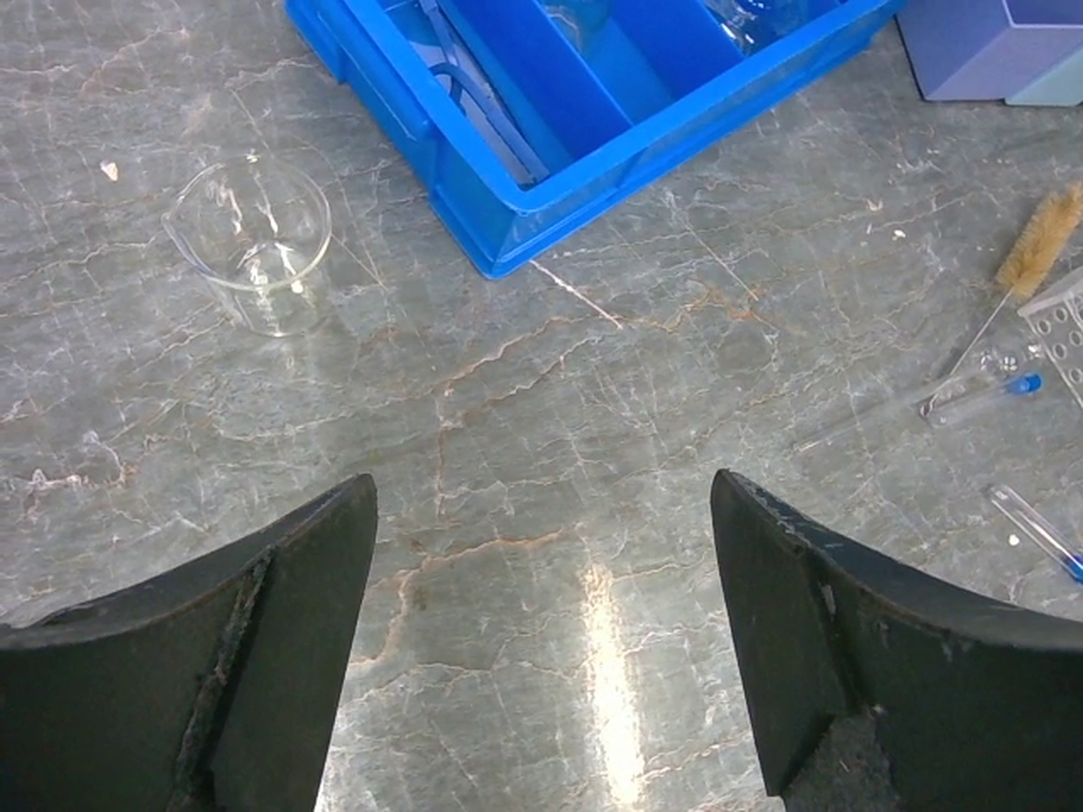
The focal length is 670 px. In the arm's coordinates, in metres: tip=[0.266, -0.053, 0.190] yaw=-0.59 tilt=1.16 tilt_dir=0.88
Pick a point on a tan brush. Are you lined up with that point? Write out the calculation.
Tan brush: pixel (1036, 252)
Where the gripper would land if lowered vertically: (461, 543)
Error right in the picture ≈ 0.365 m
Error up in the picture ≈ 0.190 m
Picture right, in the arm's axes = (cos(yaw), sin(yaw)) = (cos(-0.59), sin(-0.59)) = (0.831, -0.556)
Picture up, in the arm's axes = (-sin(yaw), cos(yaw)) = (0.556, 0.831)
Move = error right · picture right + error up · picture up = 0.365 · (0.831, -0.556) + 0.190 · (0.556, 0.831) = (0.409, -0.045) m
Goal = tip + move = (0.266, -0.053) + (0.409, -0.045) = (0.675, -0.098) m
Length of the move = √(0.409² + (-0.045)²) = 0.411 m
Lined up (within 0.02 m)? 0.411 ≥ 0.02, so no
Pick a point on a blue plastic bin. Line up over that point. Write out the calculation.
Blue plastic bin: pixel (611, 117)
Where the gripper would land if lowered vertically: (461, 543)
Error right in the picture ≈ 0.060 m
Error up in the picture ≈ 0.202 m
Picture right, in the arm's axes = (cos(yaw), sin(yaw)) = (cos(-0.59), sin(-0.59)) = (0.831, -0.556)
Picture up, in the arm's axes = (-sin(yaw), cos(yaw)) = (0.556, 0.831)
Move = error right · picture right + error up · picture up = 0.060 · (0.831, -0.556) + 0.202 · (0.556, 0.831) = (0.162, 0.135) m
Goal = tip + move = (0.266, -0.053) + (0.162, 0.135) = (0.428, 0.082) m
Length of the move = √(0.162² + 0.135²) = 0.211 m
Lined up to begin with (within 0.02 m)? 0.211 ≥ 0.02, so no
